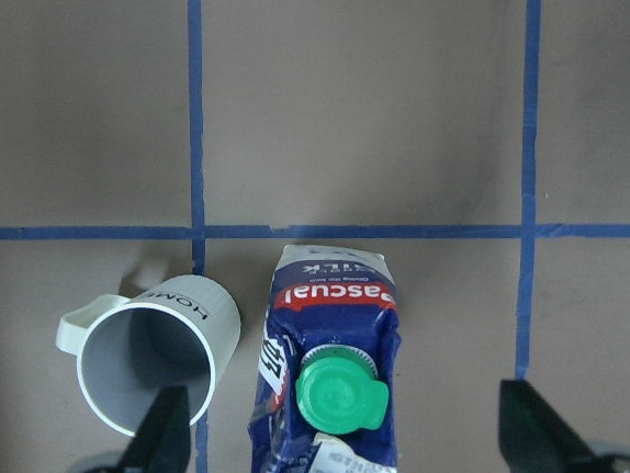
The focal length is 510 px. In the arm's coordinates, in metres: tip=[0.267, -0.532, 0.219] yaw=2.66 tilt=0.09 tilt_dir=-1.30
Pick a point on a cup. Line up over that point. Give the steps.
Cup: pixel (172, 335)
Spot straight below the gripper: (340, 361)
Error right in the picture ≈ -0.128 m
Error up in the picture ≈ -0.042 m (measured in the arm's xy plane; from this camera angle, the point appears above the landing spot)
Picture right, in the arm's axes = (cos(yaw), sin(yaw)) = (cos(2.66), sin(2.66)) = (-0.886, 0.463)
Picture up, in the arm's axes = (-sin(yaw), cos(yaw)) = (-0.463, -0.886)
Move = error right × picture right + error up × picture up = -0.128 × (-0.886, 0.463) + (-0.042) × (-0.463, -0.886) = (0.133, -0.022) m
Target = tip + move = (0.267, -0.532) + (0.133, -0.022) = (0.400, -0.554) m
Distance to move = √(0.133² + (-0.022)²) = 0.135 m
Lined up to begin with (within 0.02 m)? 0.135 ≥ 0.02, so no
